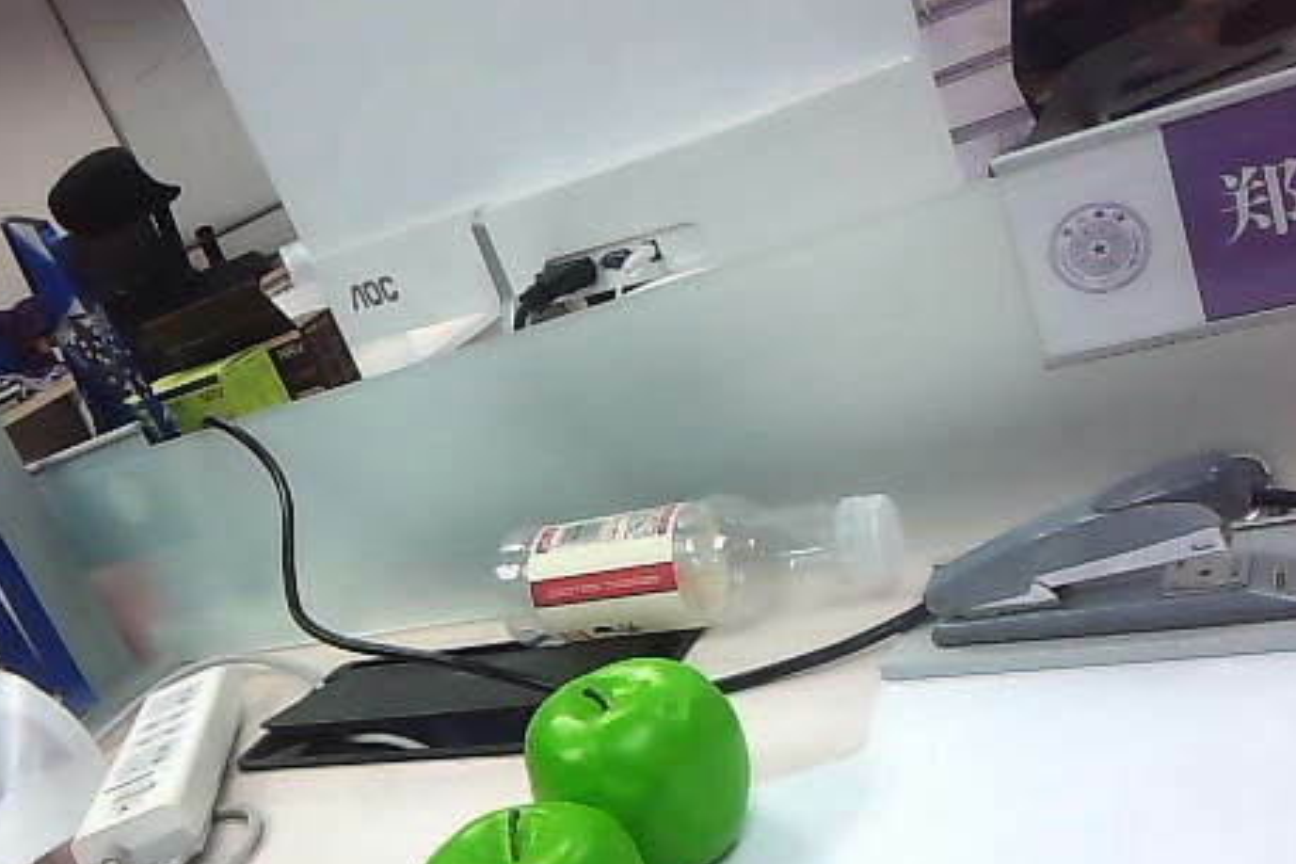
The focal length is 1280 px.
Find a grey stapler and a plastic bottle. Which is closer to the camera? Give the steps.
Grey stapler: pixel (1139, 557), depth ≈ 47.9 cm
Plastic bottle: pixel (718, 557), depth ≈ 61.9 cm
Compare the depths: 47.9 < 61.9
Answer: grey stapler
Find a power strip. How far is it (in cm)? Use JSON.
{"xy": [148, 823], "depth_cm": 63.0}
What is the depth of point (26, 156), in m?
4.453
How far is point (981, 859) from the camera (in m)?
0.416
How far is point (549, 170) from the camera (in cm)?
80.8
